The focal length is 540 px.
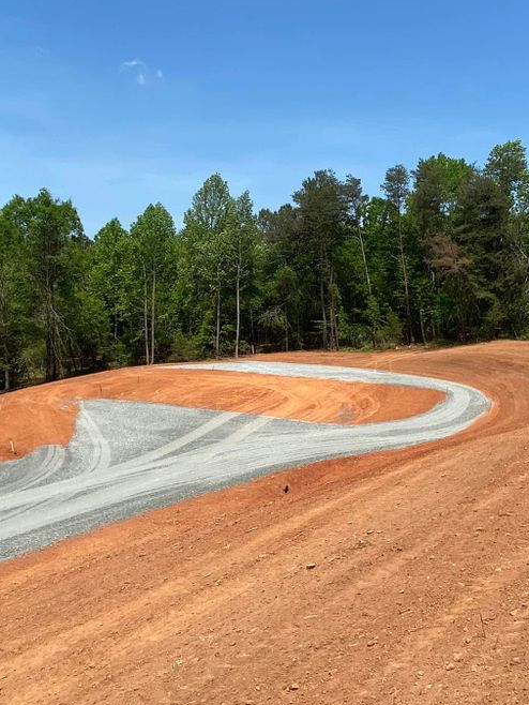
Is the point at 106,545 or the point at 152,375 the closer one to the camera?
the point at 106,545

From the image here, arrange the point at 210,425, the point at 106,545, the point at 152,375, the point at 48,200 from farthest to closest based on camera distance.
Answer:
the point at 48,200
the point at 152,375
the point at 210,425
the point at 106,545

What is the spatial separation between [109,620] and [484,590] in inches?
132

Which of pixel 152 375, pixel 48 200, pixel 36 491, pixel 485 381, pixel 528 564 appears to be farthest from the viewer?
pixel 48 200

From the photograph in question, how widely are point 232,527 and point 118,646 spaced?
9.22 ft

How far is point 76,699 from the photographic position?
386 centimetres

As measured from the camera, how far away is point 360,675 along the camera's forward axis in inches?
144

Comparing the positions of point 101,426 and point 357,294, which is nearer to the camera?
point 101,426

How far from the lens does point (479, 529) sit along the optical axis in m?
5.73

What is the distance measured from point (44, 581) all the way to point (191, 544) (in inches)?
67.6

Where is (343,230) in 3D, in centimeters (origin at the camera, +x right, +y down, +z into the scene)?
(647, -1000, 4447)

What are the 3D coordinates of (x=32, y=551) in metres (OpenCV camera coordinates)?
(-3.14, 2.69, 7.26)

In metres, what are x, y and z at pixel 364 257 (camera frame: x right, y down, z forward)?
(8.41, -7.97, 45.41)

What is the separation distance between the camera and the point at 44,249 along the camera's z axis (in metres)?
35.6

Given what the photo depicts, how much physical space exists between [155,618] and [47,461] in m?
9.49

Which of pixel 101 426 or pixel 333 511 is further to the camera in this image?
pixel 101 426

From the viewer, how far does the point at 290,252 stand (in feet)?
148

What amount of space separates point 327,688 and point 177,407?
1614cm

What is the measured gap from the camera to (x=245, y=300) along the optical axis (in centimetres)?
4623

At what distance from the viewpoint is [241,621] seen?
4589 mm

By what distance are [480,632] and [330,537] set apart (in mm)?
2506

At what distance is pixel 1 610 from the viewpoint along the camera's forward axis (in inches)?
219

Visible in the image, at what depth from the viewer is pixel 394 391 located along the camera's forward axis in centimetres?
1979
